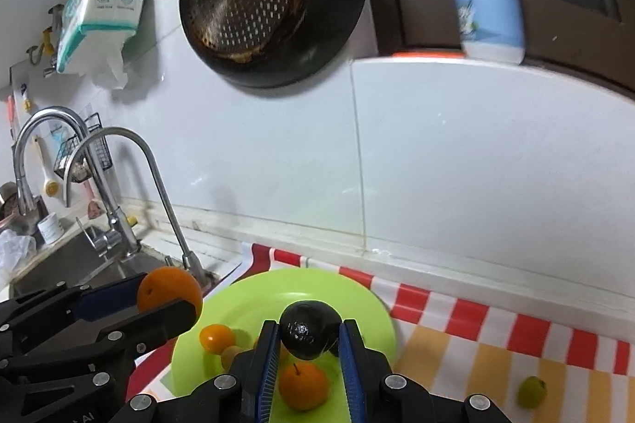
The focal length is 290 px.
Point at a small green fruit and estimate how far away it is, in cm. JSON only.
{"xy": [531, 393], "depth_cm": 15.8}
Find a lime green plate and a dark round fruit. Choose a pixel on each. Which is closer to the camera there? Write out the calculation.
Lime green plate: at (260, 297), depth ≈ 32.5 cm
Dark round fruit: at (308, 324), depth ≈ 11.6 cm
Compare the depths: 11.6 < 32.5
Closer: dark round fruit
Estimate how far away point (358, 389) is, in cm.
7.3
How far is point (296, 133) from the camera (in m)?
0.282
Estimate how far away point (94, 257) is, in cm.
55.8
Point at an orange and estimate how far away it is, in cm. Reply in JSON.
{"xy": [303, 383], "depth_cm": 19.8}
